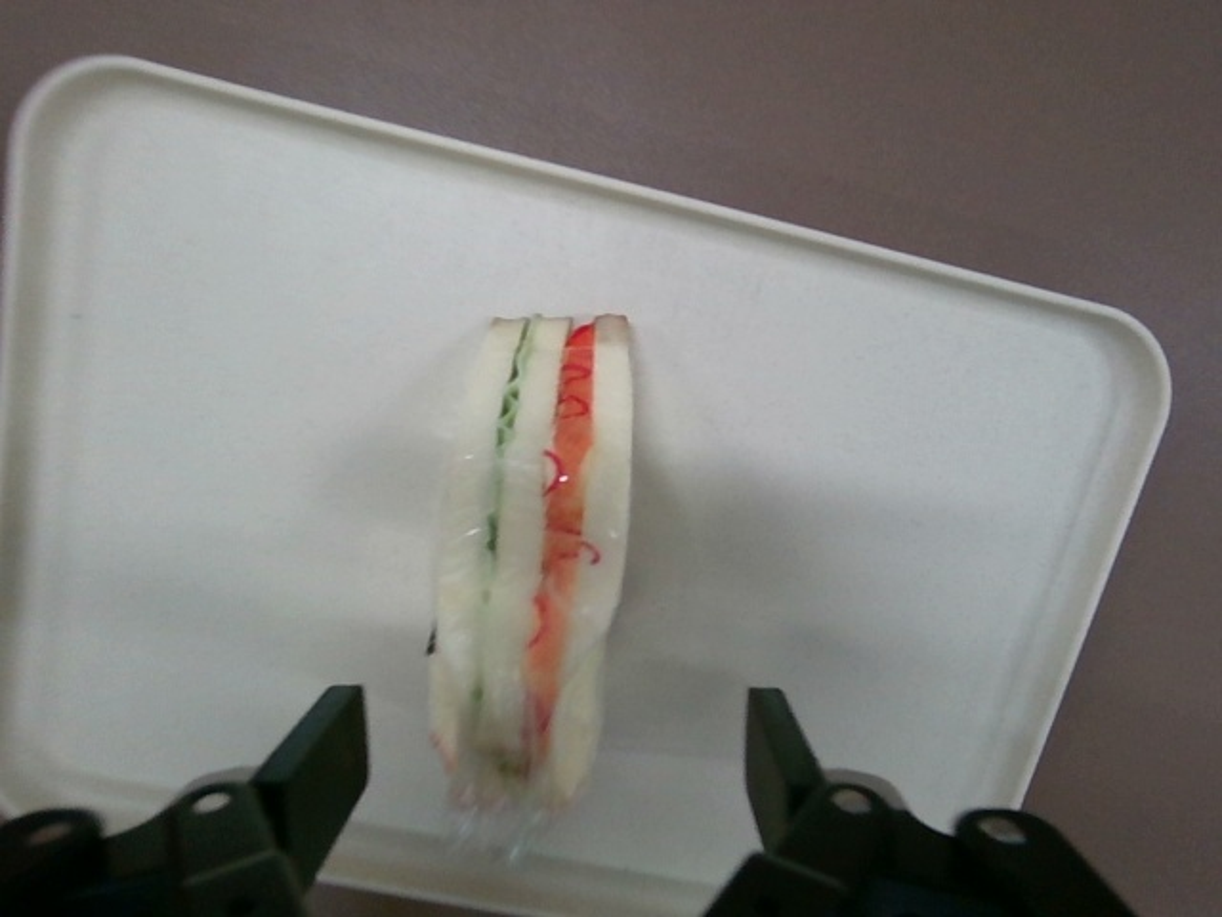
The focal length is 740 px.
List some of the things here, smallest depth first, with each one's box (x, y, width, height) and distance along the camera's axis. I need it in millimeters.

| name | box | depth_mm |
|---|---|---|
| wrapped sandwich | [430, 315, 202, 497] | 191 |
| white tray | [0, 59, 1170, 856] | 263 |

